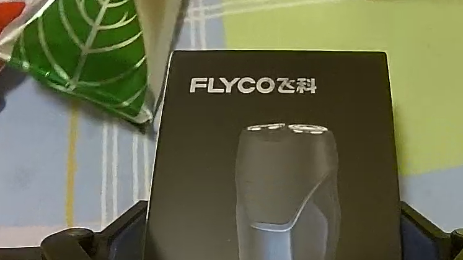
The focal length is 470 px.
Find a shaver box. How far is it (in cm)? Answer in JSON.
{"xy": [274, 227], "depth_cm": 11.9}
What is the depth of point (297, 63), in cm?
14.6
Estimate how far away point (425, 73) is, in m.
0.21
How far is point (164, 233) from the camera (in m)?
0.12
